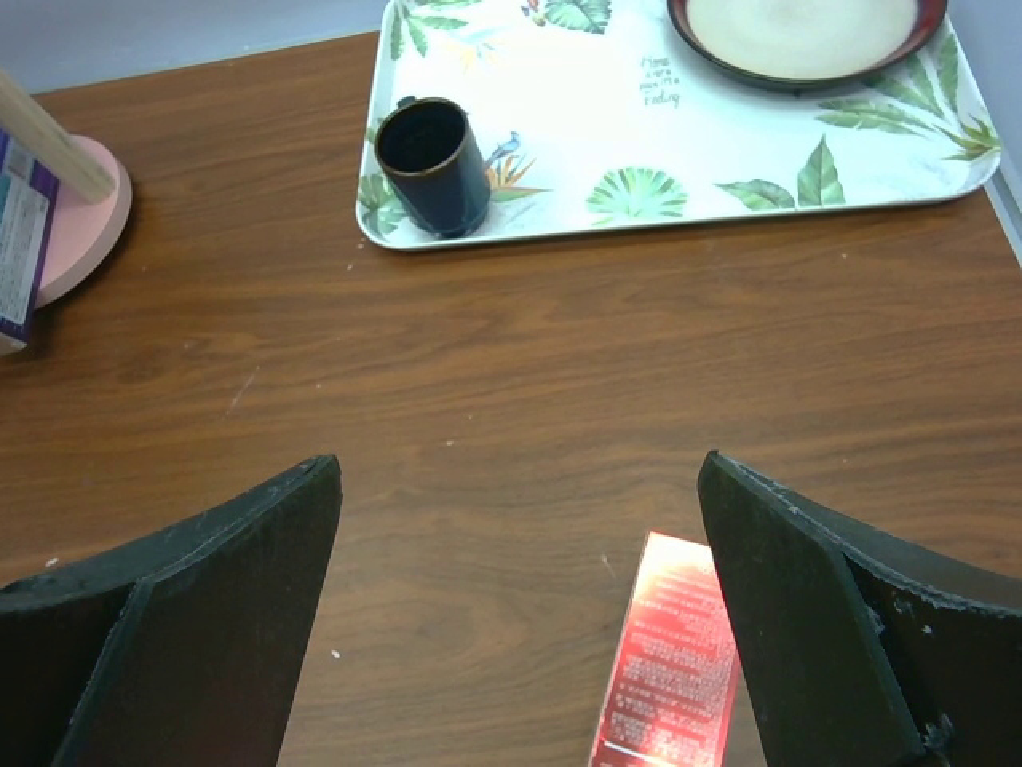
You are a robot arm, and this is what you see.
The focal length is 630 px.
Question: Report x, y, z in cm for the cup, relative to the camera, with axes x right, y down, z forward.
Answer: (-6.7, -16.8, 43.3)

